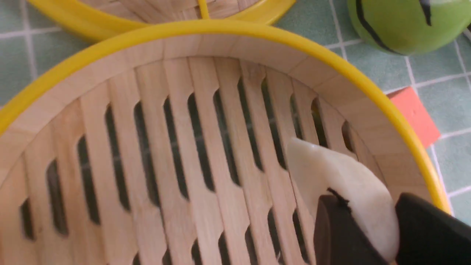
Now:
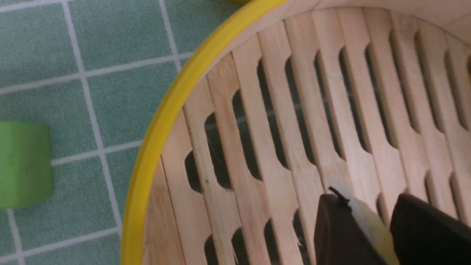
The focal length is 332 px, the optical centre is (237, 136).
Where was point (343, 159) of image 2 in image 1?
[187, 200]
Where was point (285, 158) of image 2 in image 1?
[128, 202]
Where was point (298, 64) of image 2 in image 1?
[146, 110]
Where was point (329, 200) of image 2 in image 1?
on the gripper
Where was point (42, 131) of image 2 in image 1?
out of view
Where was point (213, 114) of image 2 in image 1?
[55, 160]
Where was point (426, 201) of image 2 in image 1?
[271, 239]
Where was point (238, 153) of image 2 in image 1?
[77, 198]
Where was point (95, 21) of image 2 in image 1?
out of view
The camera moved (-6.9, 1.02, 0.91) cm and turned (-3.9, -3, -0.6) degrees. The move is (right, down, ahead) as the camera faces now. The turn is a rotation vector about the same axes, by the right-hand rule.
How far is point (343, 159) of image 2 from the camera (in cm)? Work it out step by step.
Match in image 1: (187, 200)
Lens distortion: small
Without the rotation = (187, 200) rotated by (3.9, 3, 0.6) degrees = (205, 176)
Parallax in x = 205 - 343 = -138 px
Pixels from centre = 205 - 237 = -32 px
Depth = (focal length × move right - pixels from centre × move ahead) / parallax = (332 × (-6.9) - (-32) × 0.91) / (-138) = (-2290.8 - (-29.12)) / (-138) = -2261.68 / (-138) = 16.4 cm
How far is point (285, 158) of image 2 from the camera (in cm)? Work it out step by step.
Match in image 1: (128, 202)
Lens distortion: small
Without the rotation = (128, 202) rotated by (3.9, 3, 0.6) degrees = (147, 177)
Parallax in x = 147 - 285 = -138 px
Pixels from centre = 147 - 237 = -90 px
Depth = (focal length × move right - pixels from centre × move ahead) / parallax = (332 × (-6.9) - (-90) × 0.91) / (-138) = (-2290.8 - (-81.9)) / (-138) = -2208.9 / (-138) = 16.0 cm
